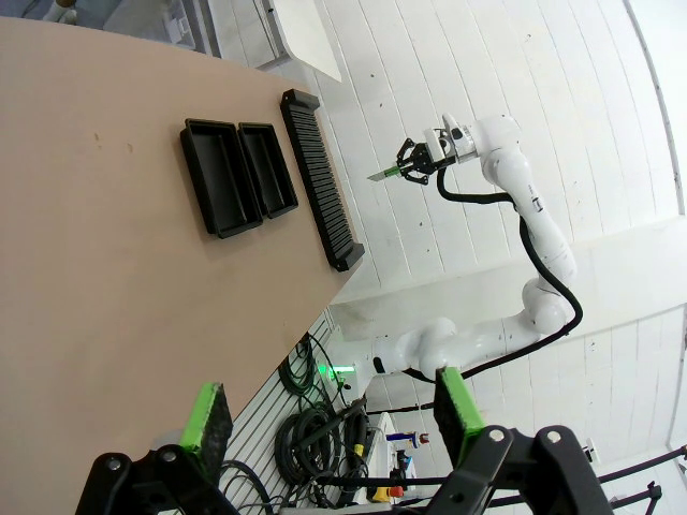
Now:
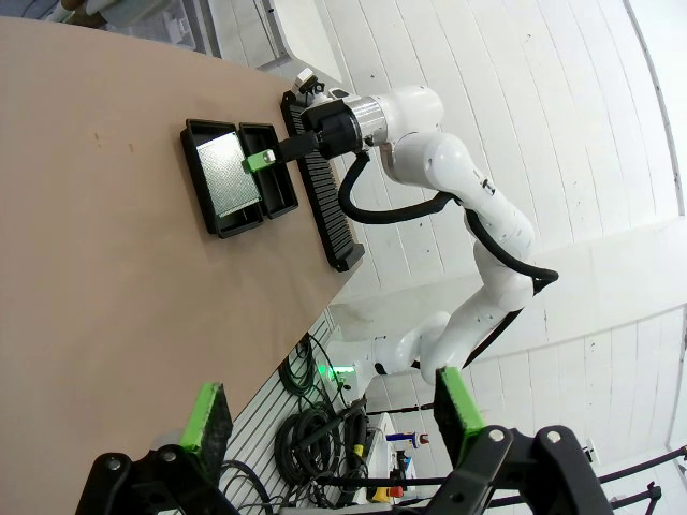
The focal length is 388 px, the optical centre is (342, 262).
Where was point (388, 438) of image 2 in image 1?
[388, 437]
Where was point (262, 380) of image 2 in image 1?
[262, 380]
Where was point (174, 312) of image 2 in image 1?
[174, 312]
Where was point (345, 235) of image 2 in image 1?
[344, 235]
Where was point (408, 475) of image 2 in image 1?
[408, 475]
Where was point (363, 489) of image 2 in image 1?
[363, 489]
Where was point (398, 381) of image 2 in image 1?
[398, 380]
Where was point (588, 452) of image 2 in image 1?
[588, 451]
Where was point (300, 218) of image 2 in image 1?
[299, 217]
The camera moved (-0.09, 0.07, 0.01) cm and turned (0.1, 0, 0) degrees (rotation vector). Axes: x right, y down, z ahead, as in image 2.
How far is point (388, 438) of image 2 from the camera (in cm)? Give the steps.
Match in image 1: (388, 437)
Lens distortion: too large to triangulate
Depth by eye ≈ 127.7 cm
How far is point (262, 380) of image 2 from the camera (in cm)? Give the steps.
Match in image 1: (262, 380)
Lens distortion: small
Without the rotation = (262, 380) rotated by (-0.1, 0, 0) degrees = (262, 381)
Parallax in y = 381 − 380 = 1 px, too small to triangulate
Depth by eye ≈ 60.6 cm
